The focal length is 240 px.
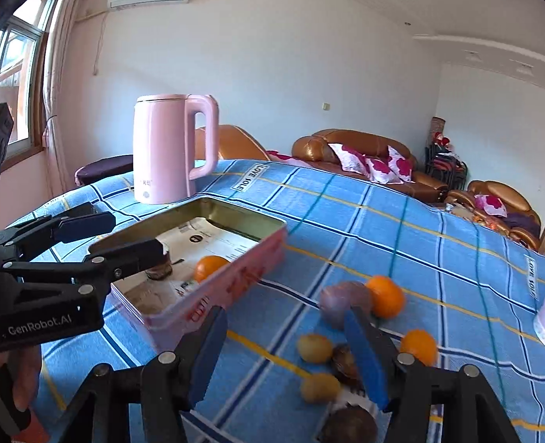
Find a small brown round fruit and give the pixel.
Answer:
(158, 268)

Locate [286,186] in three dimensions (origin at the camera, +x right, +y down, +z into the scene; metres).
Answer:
(0.027, -0.067, 0.461)

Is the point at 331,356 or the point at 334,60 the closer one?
the point at 331,356

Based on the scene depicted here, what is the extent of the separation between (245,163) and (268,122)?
2090 millimetres

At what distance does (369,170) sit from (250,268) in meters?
2.397

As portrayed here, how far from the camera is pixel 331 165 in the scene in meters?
2.248

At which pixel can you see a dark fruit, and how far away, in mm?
(348, 432), 95 mm

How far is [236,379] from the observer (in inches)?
5.74

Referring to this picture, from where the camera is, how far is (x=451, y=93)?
9.643 ft

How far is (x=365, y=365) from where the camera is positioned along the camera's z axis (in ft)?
0.246

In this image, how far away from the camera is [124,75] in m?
1.584

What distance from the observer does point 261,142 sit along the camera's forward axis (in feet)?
8.127

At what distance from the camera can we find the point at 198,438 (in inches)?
3.93

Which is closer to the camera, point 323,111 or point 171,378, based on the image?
point 171,378

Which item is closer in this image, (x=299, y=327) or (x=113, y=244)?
(x=299, y=327)

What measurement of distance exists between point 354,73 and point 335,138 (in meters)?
1.009

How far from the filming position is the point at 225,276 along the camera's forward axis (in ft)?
0.651

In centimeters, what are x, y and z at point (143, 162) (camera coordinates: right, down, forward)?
(-24.8, -11.8, 40.7)

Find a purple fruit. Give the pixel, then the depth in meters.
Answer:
(340, 301), 0.183 meters

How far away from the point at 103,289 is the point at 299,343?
0.143m
